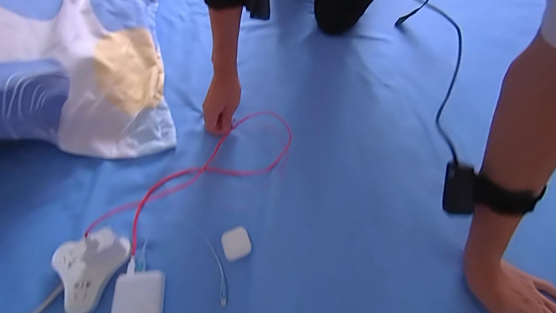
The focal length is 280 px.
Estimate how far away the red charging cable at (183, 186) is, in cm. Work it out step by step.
Opposite edges: (85, 237), (267, 110)
Physical size ~ 41.6 cm
Apparent size = sqrt((267 - 85)**2 + (237 - 110)**2) = 222 px
Depth = focal length * physical size / apparent size = 280 * 41.6 / 222 = 52.5 cm
